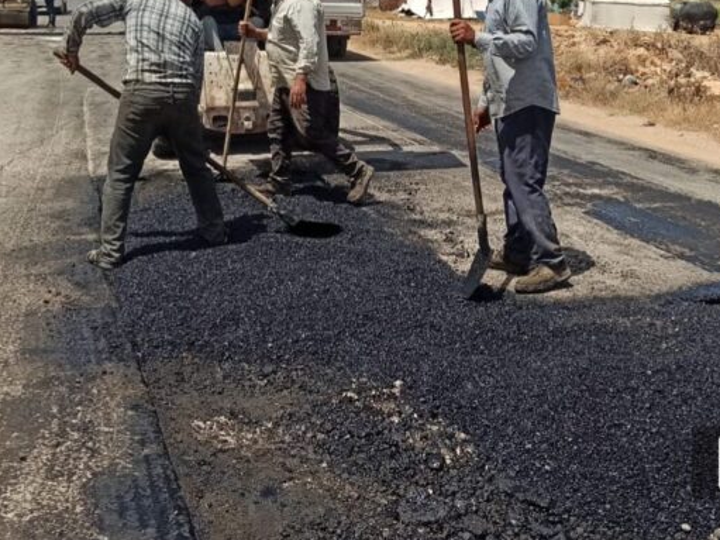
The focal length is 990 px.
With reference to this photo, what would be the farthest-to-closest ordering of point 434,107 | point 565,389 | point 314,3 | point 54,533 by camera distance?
point 434,107
point 314,3
point 565,389
point 54,533

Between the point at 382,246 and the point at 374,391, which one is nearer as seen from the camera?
the point at 374,391

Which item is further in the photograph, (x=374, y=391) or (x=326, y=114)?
(x=326, y=114)

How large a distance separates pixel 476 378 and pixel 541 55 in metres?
1.96

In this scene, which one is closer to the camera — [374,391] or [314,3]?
[374,391]

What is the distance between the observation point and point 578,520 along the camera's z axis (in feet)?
10.2

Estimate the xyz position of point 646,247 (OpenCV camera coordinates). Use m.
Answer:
(1.84, -0.14, 6.28)

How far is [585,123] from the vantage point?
12.7m

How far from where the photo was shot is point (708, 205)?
757 centimetres

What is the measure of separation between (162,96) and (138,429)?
99.0 inches

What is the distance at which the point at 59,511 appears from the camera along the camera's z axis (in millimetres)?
3314

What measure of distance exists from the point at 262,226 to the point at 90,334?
1.98 metres

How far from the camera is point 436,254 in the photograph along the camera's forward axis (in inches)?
236

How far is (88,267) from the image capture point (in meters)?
5.82

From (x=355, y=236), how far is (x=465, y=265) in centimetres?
85

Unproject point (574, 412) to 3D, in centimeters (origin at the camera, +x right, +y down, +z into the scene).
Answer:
(82, 54, 378)

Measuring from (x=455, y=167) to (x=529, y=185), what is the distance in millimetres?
3554

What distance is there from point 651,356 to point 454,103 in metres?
10.1

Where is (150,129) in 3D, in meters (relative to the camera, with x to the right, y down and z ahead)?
(-1.23, -0.83, 5.84)

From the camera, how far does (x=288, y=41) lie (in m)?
6.96

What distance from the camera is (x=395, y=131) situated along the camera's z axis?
10.9 meters

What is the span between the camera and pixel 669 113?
1279cm

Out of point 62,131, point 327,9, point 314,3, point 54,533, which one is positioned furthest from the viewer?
point 327,9
